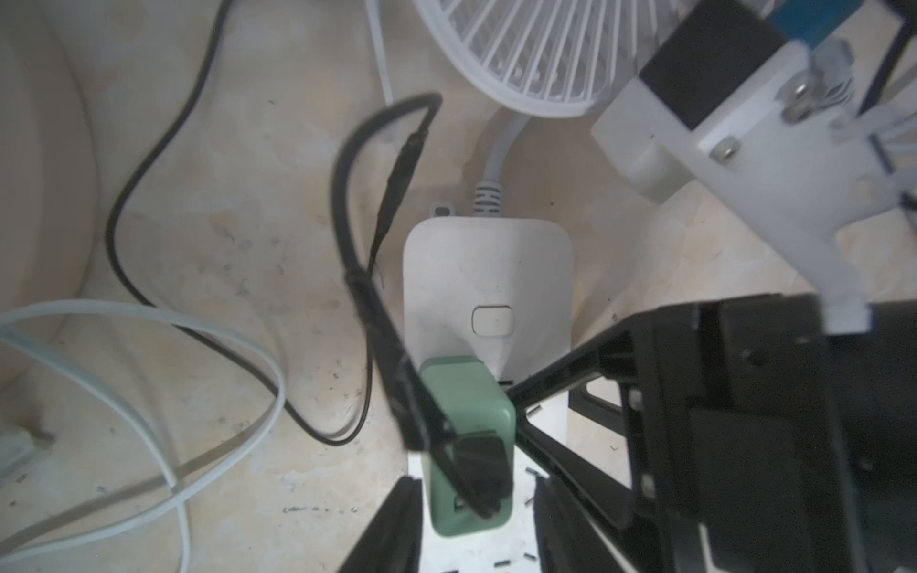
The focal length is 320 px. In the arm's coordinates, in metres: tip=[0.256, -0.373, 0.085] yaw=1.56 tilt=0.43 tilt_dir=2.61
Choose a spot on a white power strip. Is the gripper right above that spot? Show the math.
White power strip: pixel (489, 267)
Going straight down, the gripper lands at: (462, 472)
Error right in the image: about 0.017 m
Error up in the image: about 0.056 m
Image right, in the arm's axes = (cos(yaw), sin(yaw)) = (cos(1.56), sin(1.56)) = (0.011, 1.000)
Image up, in the arm's axes = (-sin(yaw), cos(yaw)) = (-1.000, 0.011)
Move = error right * image right + error up * image up = 0.017 * (0.011, 1.000) + 0.056 * (-1.000, 0.011) = (-0.056, 0.018) m
Target = tip + move = (0.256, -0.373) + (-0.056, 0.018) = (0.200, -0.355) m
Distance to move = sqrt((-0.056)^2 + 0.018^2) = 0.059 m
Lined up (within 0.02 m)? 0.059 >= 0.02, so no
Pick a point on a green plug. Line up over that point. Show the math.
Green plug: pixel (467, 421)
Going straight down, the gripper lands at: (462, 472)
Error right in the image: about 0.000 m
Error up in the image: about 0.018 m
Image right, in the arm's axes = (cos(yaw), sin(yaw)) = (cos(1.56), sin(1.56)) = (0.011, 1.000)
Image up, in the arm's axes = (-sin(yaw), cos(yaw)) = (-1.000, 0.011)
Move = error right * image right + error up * image up = 0.000 * (0.011, 1.000) + 0.018 * (-1.000, 0.011) = (-0.018, 0.000) m
Target = tip + move = (0.256, -0.373) + (-0.018, 0.000) = (0.238, -0.373) m
Distance to move = sqrt((-0.018)^2 + 0.000^2) = 0.018 m
Lined up before moving (within 0.02 m)? 0.018 < 0.02, so yes
